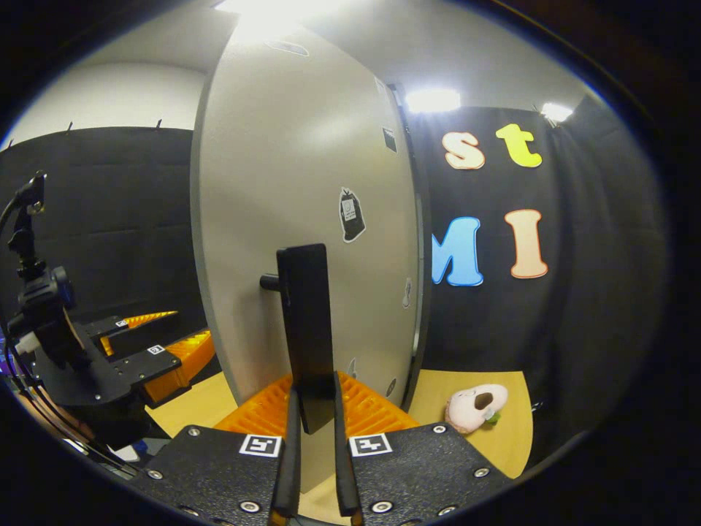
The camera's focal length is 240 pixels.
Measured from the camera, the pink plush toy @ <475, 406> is 42.6cm away.
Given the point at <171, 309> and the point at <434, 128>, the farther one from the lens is the point at <434, 128>.
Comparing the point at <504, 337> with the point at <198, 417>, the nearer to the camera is the point at <198, 417>.
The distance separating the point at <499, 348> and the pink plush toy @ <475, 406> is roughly 44.3cm.
